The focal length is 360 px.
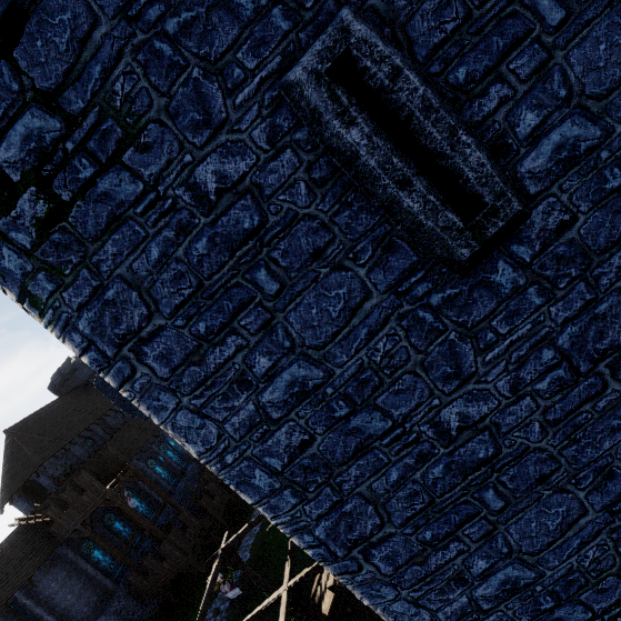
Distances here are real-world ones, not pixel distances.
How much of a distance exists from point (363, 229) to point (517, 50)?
204 cm

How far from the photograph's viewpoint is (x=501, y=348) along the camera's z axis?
3733 mm

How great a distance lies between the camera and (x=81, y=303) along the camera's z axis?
3828mm

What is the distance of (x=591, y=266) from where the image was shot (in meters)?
3.52

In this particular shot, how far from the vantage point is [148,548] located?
106 feet

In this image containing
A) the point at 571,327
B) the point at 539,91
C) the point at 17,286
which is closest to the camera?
the point at 539,91

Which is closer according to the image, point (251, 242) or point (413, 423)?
point (251, 242)

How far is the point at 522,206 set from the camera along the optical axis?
3295mm

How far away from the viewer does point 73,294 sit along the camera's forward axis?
150 inches

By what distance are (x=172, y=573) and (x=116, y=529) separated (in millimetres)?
8230

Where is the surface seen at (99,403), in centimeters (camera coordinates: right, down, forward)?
(-2672, 1186, 4513)

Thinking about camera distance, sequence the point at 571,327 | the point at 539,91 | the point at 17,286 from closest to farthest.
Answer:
the point at 539,91 < the point at 571,327 < the point at 17,286

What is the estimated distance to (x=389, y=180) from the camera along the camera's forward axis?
322 centimetres

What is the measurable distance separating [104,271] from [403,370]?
3.34m

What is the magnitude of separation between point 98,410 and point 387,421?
4929cm

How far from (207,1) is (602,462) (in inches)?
243

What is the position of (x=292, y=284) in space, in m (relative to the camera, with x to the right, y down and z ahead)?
(-0.18, -0.26, 3.69)

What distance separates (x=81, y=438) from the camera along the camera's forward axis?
39.4 m

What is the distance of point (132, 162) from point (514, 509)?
18.4 ft

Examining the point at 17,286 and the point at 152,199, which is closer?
the point at 152,199

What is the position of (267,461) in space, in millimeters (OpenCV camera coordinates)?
(-503, 1757, 4128)

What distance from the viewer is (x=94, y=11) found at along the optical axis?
3248 millimetres

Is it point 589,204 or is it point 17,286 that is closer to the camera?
point 589,204
